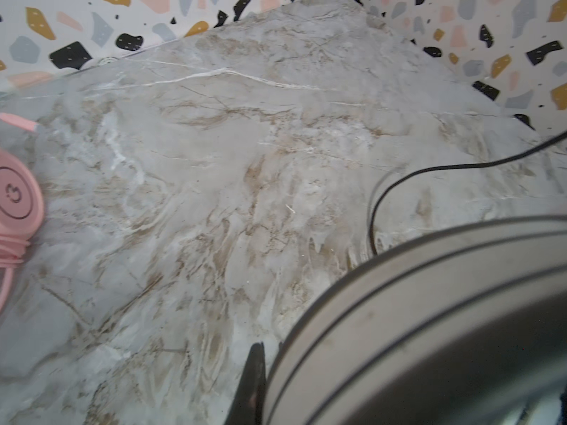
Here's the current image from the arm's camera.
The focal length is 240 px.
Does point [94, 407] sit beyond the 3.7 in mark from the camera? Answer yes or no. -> yes
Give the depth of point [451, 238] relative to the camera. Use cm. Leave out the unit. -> 6.0
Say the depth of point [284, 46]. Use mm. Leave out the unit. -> 500
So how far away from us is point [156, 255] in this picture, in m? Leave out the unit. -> 0.280
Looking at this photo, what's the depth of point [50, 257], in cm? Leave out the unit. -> 26.4
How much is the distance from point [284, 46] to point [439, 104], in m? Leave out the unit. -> 0.322
